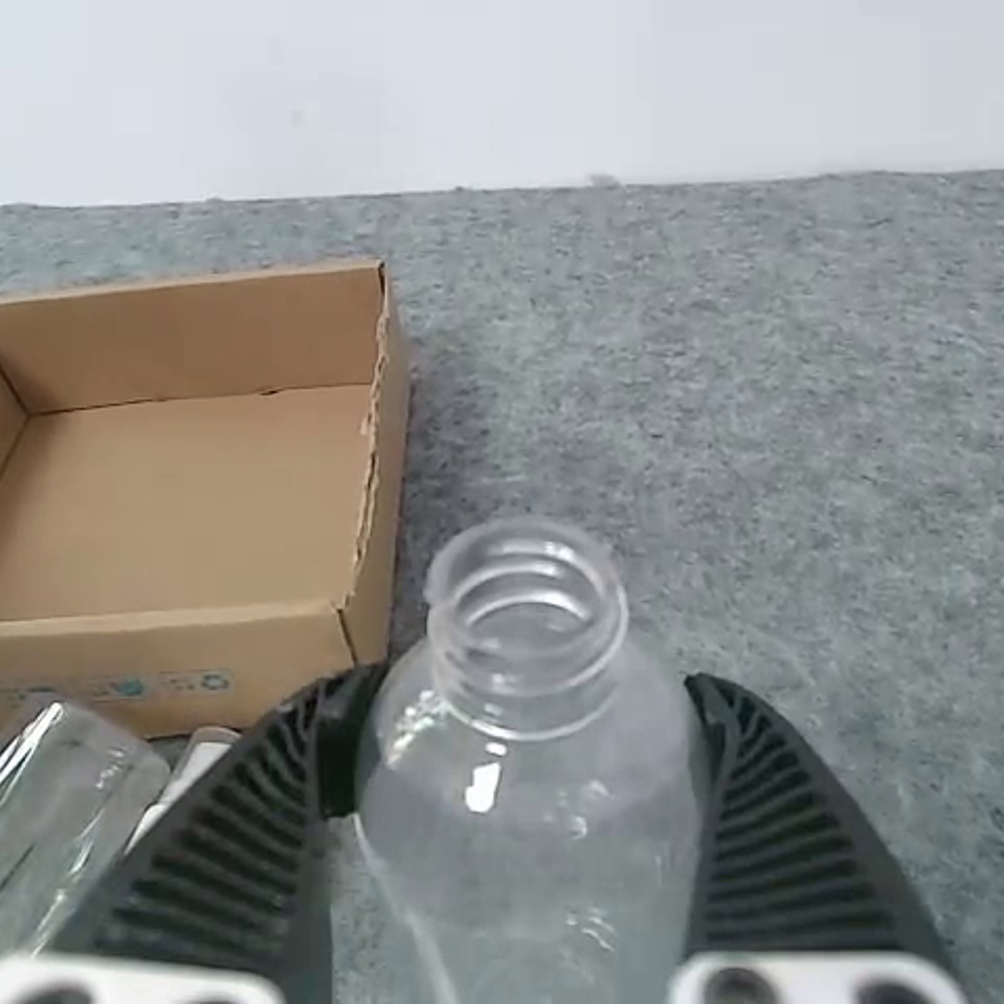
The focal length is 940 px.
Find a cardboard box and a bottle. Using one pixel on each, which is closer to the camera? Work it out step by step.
Cardboard box: pixel (126, 503), depth ≈ 34.1 cm
Bottle: pixel (530, 768), depth ≈ 10.4 cm
Comparison: 10.4 < 34.1
Answer: bottle
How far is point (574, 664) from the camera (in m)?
0.102
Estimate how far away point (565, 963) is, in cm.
11.1
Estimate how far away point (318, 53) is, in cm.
43.3
